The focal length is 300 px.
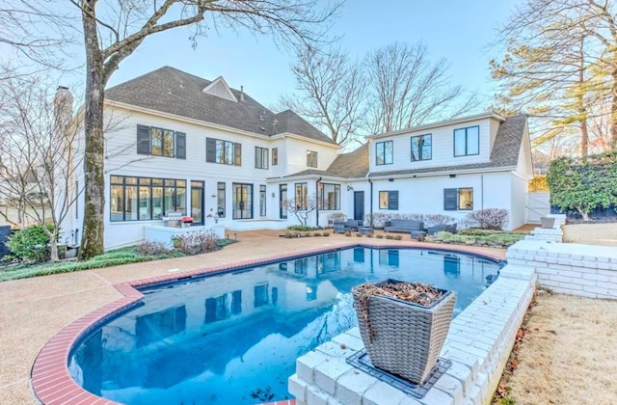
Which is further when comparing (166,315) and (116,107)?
(116,107)

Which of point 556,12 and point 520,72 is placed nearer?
point 556,12

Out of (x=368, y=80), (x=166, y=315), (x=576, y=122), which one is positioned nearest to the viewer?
(x=166, y=315)

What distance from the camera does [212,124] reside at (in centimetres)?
1603

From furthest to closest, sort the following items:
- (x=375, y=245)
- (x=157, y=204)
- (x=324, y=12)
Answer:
(x=157, y=204) → (x=375, y=245) → (x=324, y=12)

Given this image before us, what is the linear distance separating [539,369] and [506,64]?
1808cm

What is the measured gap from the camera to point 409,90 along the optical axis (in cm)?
2508

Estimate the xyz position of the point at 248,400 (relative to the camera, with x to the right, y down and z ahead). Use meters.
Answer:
(-0.63, 2.07, 3.13)

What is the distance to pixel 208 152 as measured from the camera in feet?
53.3

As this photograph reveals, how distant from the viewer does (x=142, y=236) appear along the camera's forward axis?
13.3 meters

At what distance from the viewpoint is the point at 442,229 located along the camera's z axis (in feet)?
42.6

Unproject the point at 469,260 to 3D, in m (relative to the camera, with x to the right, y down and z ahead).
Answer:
(4.94, 1.80, 9.23)

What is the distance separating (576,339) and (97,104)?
39.4ft

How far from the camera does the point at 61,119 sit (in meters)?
9.62

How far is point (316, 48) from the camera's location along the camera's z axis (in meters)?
10.4

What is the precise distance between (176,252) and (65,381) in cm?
714

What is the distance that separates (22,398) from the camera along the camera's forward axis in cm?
266

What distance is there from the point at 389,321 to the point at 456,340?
121cm

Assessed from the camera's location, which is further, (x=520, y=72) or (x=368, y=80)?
(x=368, y=80)

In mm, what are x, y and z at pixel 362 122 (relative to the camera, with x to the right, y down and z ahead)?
(4855, -7217, 27219)

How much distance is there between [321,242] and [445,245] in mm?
4638

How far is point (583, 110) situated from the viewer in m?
15.5

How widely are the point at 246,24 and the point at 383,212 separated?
1161 cm
